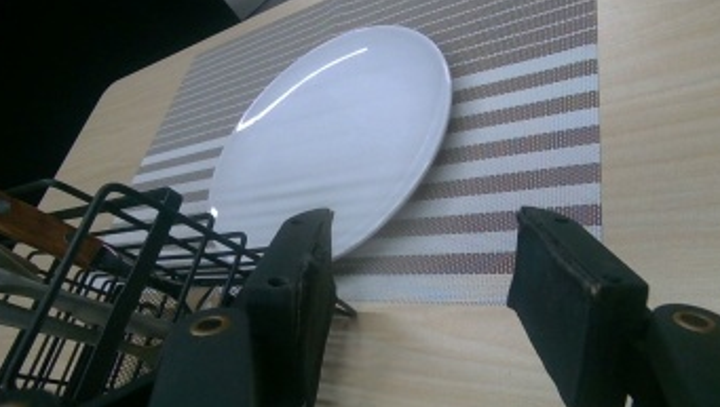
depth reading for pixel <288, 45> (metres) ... 0.45
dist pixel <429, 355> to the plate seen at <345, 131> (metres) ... 0.17
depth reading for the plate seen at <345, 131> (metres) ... 0.33
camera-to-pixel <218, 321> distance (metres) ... 0.07
